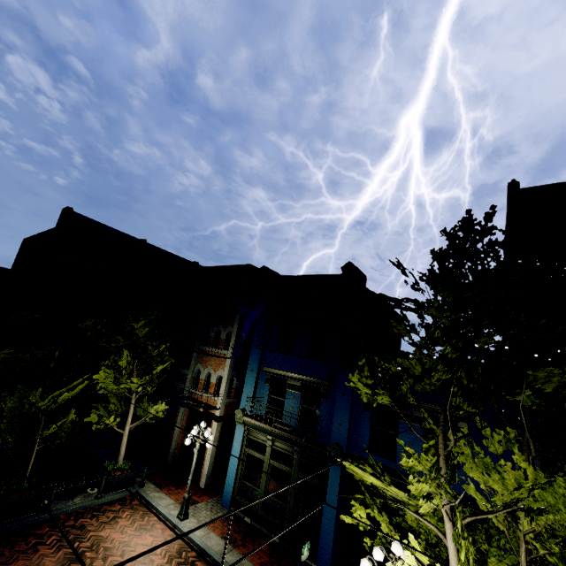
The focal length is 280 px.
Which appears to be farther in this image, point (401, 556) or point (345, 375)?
point (345, 375)

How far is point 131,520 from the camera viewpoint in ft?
36.7

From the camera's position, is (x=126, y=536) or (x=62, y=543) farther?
(x=126, y=536)

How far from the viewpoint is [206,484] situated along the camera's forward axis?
14.4 meters

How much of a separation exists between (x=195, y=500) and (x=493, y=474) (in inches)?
502

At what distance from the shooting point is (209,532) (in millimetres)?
11039

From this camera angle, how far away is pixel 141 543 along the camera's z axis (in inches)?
397

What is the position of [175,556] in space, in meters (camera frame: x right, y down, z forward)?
(-3.70, 9.44, 9.76)

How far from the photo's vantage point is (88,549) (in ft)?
30.9

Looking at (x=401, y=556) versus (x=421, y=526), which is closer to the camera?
(x=401, y=556)

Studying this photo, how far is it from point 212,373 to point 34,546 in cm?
887

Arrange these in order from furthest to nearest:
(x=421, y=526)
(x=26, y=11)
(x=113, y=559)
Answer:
(x=26, y=11) > (x=113, y=559) > (x=421, y=526)

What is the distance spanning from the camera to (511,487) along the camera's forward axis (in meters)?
5.30

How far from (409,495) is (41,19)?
126 metres

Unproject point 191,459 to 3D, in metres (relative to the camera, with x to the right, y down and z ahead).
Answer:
(-5.06, 9.75, 15.63)

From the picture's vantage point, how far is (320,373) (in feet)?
41.0

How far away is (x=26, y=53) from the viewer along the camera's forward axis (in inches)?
3108

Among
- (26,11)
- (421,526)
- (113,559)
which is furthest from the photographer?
(26,11)

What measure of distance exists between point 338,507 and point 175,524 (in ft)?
21.2

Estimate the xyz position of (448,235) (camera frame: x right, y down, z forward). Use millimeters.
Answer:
(4019, -1147, 6859)

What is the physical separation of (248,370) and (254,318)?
378 cm

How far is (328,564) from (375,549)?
536 centimetres

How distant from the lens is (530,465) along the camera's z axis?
487 centimetres
